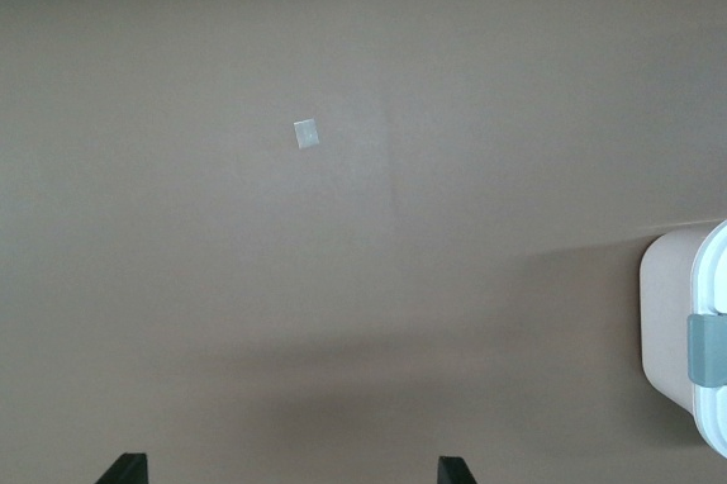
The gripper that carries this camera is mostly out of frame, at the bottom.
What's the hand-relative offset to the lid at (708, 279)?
Right: 34.1 centimetres / up: 4.2 centimetres / forward: 26.2 centimetres.
